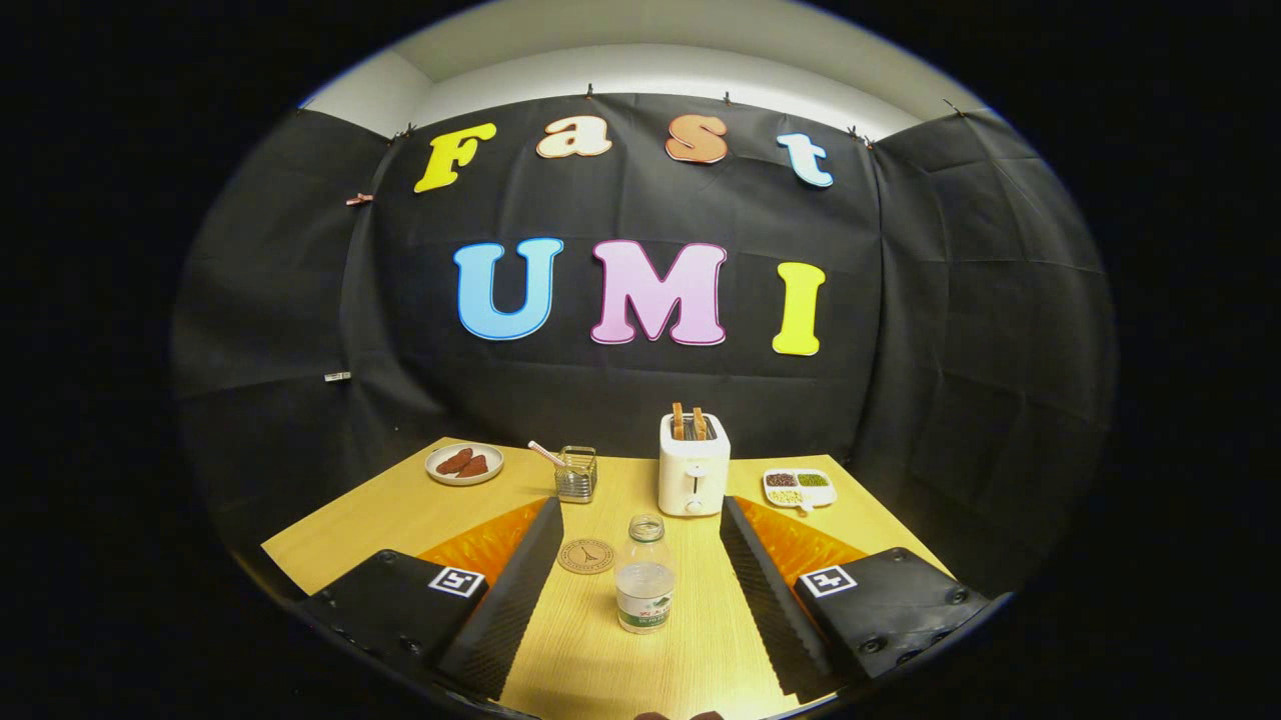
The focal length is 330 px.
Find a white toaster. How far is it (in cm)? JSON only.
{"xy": [692, 458], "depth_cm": 51.8}
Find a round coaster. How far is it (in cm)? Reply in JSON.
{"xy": [584, 558], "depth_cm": 40.5}
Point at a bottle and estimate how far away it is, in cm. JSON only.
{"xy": [647, 563], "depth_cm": 24.1}
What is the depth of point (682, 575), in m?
0.38
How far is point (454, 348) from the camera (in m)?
0.82
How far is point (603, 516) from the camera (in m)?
0.55
